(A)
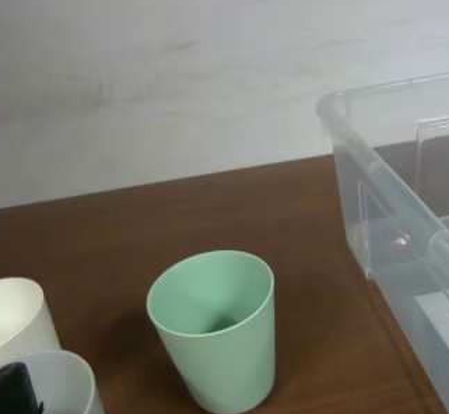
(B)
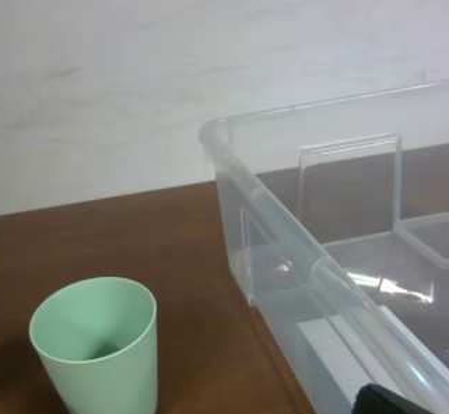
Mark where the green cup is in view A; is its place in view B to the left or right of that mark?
left
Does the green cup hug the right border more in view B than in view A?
no
